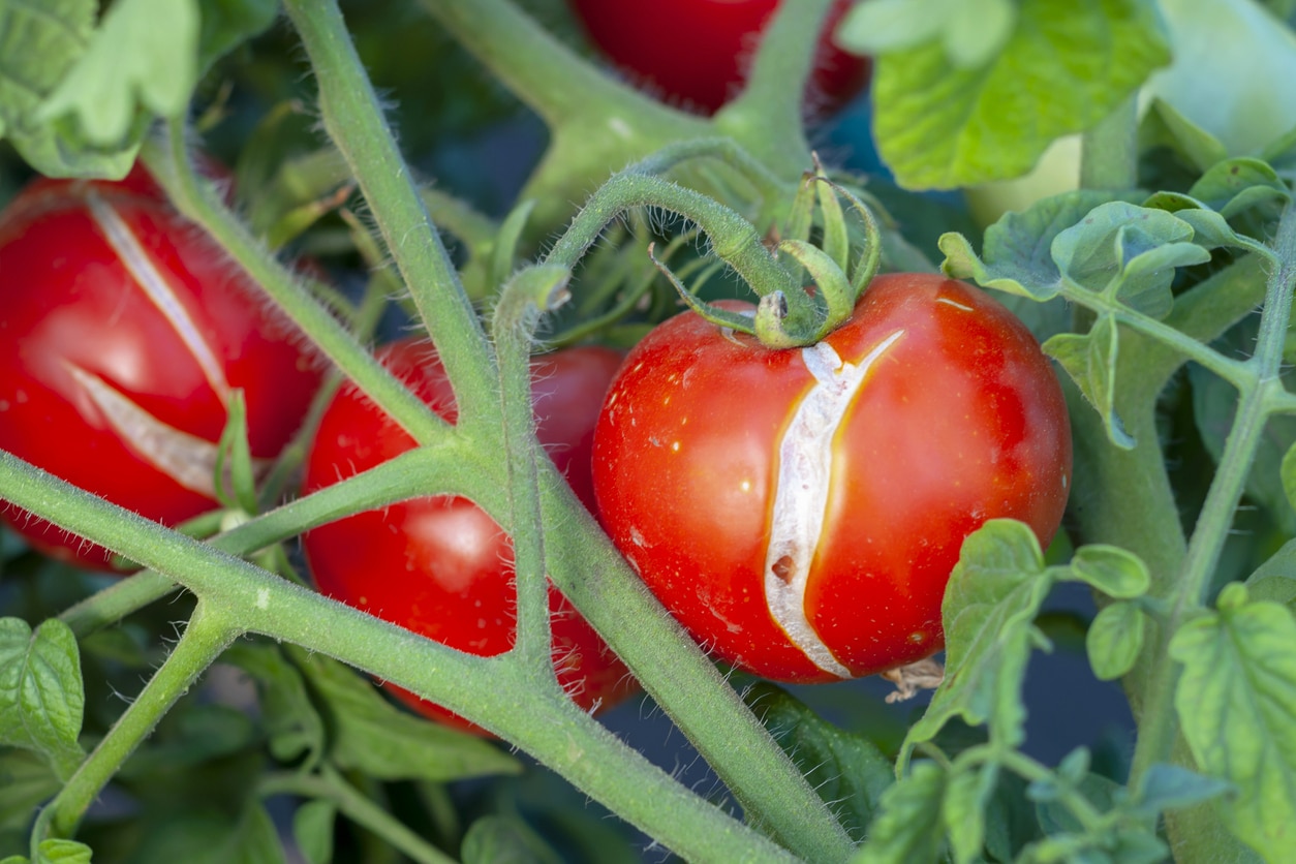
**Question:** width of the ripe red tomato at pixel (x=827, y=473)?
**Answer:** 67 millimeters

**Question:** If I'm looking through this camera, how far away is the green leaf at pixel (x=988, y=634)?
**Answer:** 244 millimeters

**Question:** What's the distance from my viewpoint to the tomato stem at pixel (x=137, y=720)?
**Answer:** 276 millimeters

